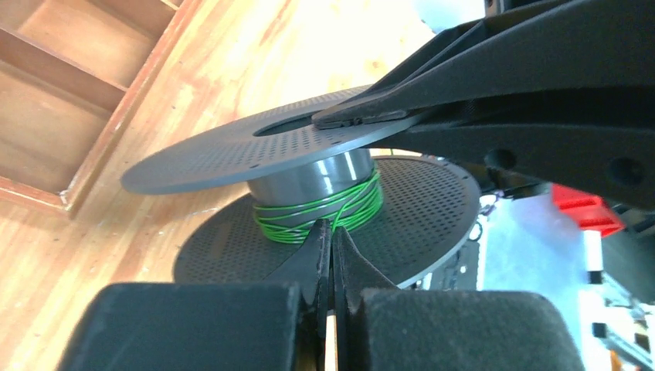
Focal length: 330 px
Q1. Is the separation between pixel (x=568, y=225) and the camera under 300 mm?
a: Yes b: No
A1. b

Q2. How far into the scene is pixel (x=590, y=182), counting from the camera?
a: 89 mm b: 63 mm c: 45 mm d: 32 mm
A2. a

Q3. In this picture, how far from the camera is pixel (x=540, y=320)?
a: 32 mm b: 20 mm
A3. a

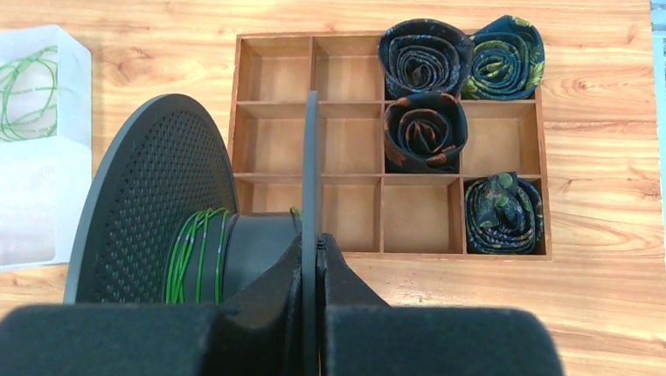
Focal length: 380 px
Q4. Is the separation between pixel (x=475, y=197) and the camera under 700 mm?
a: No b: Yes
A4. b

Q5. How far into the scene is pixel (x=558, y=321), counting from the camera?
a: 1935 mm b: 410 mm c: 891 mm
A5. b

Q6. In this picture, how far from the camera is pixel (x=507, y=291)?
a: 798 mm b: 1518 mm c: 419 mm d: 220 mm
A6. c

